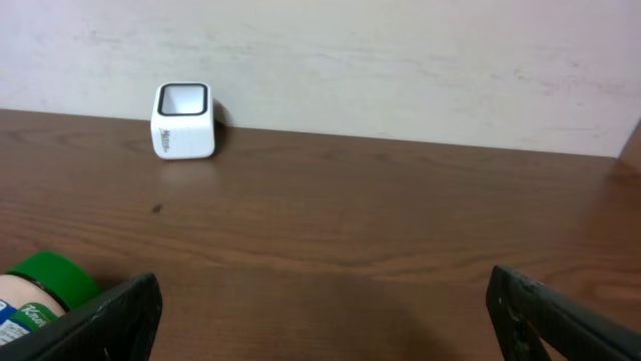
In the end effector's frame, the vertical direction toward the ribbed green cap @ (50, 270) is down.
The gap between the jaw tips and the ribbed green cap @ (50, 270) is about 23 centimetres.
